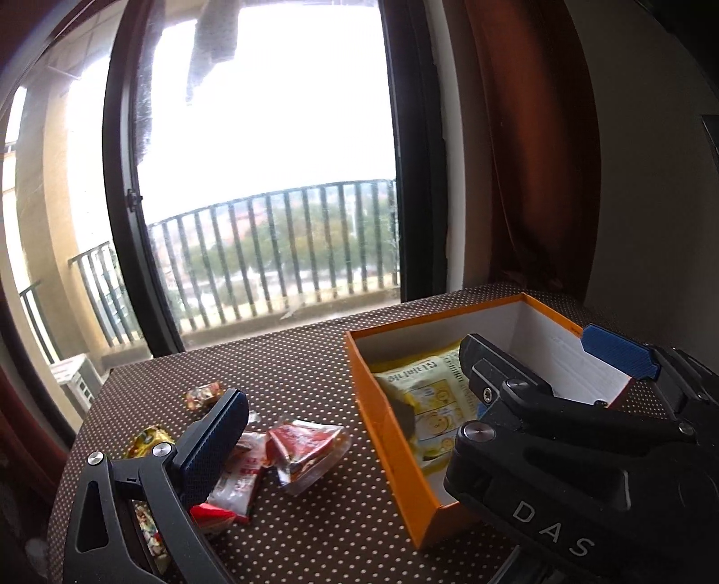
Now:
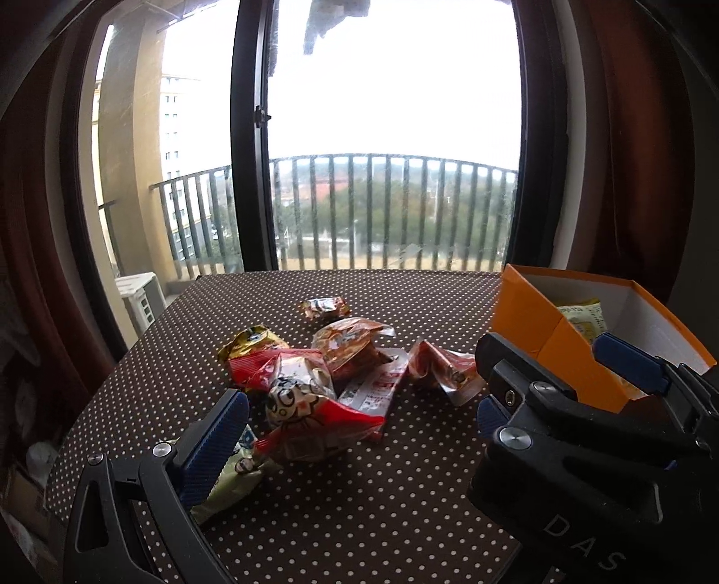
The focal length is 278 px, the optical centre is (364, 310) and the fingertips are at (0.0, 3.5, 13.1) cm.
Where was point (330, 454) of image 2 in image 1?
[212, 537]
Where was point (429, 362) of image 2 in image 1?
[273, 453]
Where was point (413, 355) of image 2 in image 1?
[263, 446]
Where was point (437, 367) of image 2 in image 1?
[279, 457]
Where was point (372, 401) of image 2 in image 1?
[239, 489]
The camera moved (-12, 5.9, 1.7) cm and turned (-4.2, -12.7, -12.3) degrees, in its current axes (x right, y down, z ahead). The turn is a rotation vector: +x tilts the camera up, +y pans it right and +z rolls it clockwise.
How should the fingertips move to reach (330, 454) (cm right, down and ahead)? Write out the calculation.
Same point in image 1: (212, 537)
Lens distortion: too large to triangulate
Depth by eye ≈ 19.7 cm
Right of the camera ≈ -2.7 cm
Down from the camera ≈ 11.4 cm
Offset = (right, down, depth) − fingertips = (-2.7, 11.4, 19.7) − (0.0, 3.5, 13.1) = (-2.7, 7.9, 6.6) cm
If I closed now, would that point be between the fingertips? no
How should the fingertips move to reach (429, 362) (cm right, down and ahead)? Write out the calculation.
Same point in image 1: (273, 453)
Lens distortion: too large to triangulate
Depth by eye ≈ 25.0 cm
Right of the camera ≈ 6.0 cm
Down from the camera ≈ 4.8 cm
Offset = (right, down, depth) − fingertips = (6.0, 4.8, 25.0) − (0.0, 3.5, 13.1) = (6.0, 1.3, 11.9) cm
If I closed now, would that point be between the fingertips? no
